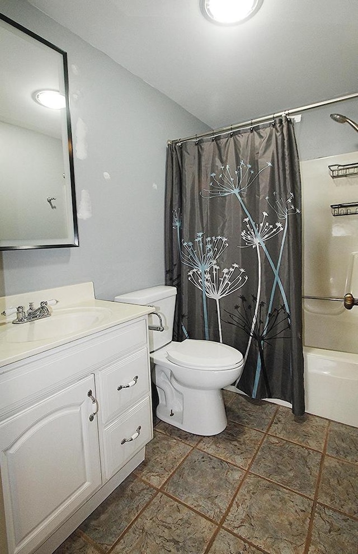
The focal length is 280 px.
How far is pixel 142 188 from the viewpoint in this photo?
80.1 inches

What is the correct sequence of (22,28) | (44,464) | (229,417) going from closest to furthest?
(44,464) < (22,28) < (229,417)

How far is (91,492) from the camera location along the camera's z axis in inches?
45.4

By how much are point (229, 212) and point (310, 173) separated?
968 millimetres

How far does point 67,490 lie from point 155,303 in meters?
1.06

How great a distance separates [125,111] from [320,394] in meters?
2.25

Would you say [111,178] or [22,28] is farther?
[111,178]

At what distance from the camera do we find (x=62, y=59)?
1.45 meters

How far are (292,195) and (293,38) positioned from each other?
85cm

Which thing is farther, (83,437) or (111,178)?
(111,178)

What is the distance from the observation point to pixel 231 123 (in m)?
2.70

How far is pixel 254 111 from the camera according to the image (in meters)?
2.47

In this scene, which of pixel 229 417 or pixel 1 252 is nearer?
pixel 1 252

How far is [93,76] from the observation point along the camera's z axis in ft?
5.43

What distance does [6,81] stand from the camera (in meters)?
1.27

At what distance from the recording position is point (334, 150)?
2379mm

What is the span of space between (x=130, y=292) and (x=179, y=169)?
1.03m

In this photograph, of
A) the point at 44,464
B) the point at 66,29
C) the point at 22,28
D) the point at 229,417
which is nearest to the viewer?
the point at 44,464

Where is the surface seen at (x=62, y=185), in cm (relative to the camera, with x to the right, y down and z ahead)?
(-61, -48, 149)

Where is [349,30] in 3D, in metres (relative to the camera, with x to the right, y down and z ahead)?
(0.93, -1.34, 1.55)

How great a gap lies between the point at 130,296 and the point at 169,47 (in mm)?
1489

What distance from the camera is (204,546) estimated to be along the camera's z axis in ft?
3.61

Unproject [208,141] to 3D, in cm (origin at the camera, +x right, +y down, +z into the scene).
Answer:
(21, -99, 208)
